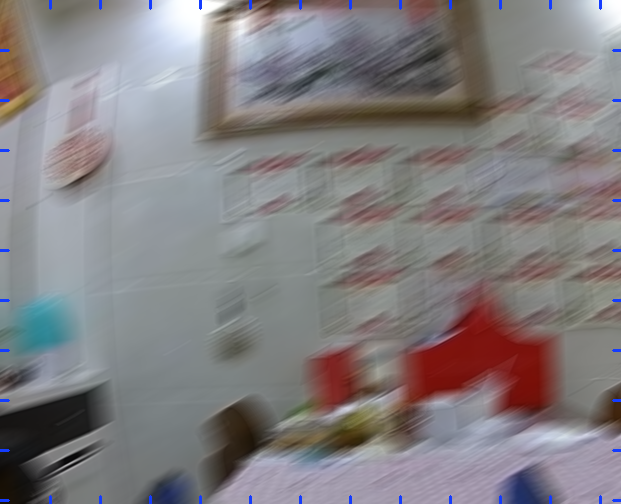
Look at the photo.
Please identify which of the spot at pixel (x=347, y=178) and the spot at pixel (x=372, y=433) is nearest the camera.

The spot at pixel (x=372, y=433).

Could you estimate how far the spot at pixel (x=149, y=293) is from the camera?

Approx. 161 cm.

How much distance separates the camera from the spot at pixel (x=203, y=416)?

Approx. 153 cm.

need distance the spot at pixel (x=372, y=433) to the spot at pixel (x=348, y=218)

Approx. 74 cm.

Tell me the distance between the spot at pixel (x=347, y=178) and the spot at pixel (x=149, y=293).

Approx. 77 cm.

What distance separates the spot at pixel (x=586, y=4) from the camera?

Approx. 160 cm.

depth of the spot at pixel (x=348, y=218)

Approx. 157 cm.

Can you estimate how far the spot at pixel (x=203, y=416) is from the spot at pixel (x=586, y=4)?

Approx. 221 cm.

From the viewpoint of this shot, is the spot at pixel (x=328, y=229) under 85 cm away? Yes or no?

No.

